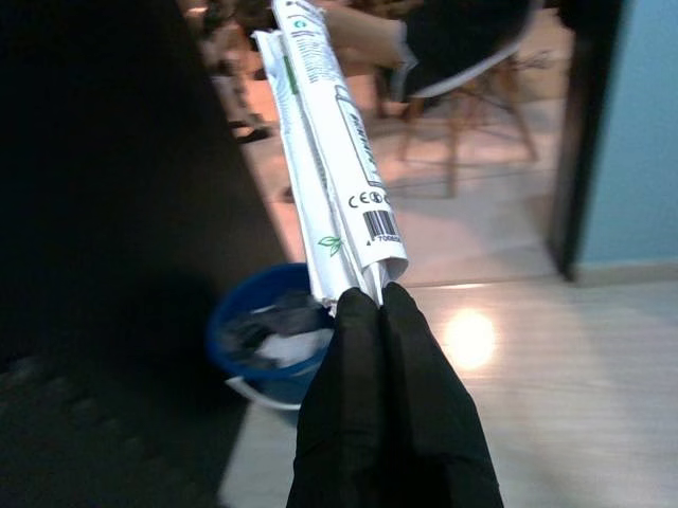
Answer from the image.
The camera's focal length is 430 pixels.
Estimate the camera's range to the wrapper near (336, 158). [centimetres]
Around 12.8 centimetres.
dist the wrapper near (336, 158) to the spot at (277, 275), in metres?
Around 0.872 metres.
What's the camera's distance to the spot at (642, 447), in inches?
Around 31.7 inches.
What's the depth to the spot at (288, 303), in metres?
Around 0.948 metres.
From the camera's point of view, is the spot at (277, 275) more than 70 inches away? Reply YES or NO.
NO.
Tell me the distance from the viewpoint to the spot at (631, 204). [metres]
Around 0.909 metres.
